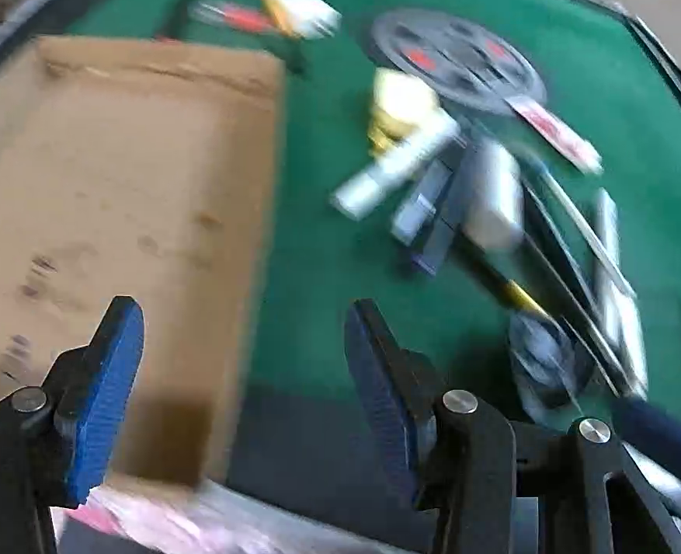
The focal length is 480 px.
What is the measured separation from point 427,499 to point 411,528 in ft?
0.58

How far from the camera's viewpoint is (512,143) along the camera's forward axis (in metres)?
0.42

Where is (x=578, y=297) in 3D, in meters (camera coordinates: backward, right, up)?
(-0.334, 0.182, -0.022)

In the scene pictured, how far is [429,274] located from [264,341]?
0.12 metres

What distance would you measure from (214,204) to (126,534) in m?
0.20

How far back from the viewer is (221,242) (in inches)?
11.10

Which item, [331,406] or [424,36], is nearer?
[331,406]

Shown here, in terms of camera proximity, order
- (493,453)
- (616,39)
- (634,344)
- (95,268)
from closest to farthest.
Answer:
(493,453)
(95,268)
(634,344)
(616,39)

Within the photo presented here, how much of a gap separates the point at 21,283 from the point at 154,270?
0.08m

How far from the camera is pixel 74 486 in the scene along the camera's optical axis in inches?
2.54

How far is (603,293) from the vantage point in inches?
12.98

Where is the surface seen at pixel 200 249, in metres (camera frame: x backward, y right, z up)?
(-0.275, -0.082, 0.016)

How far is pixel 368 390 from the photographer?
0.343 ft

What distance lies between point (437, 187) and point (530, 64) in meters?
0.32

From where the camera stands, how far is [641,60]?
0.67 meters

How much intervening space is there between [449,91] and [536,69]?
17.6 centimetres

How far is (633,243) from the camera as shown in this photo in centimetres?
38.7

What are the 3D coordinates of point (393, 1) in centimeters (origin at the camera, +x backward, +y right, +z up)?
(-55.7, 8.4, 35.5)

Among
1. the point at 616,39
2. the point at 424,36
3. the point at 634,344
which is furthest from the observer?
the point at 616,39

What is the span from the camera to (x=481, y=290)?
32.0 centimetres

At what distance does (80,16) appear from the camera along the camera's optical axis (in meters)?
0.41

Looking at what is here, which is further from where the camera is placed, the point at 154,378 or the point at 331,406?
the point at 331,406

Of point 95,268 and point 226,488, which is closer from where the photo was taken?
point 226,488
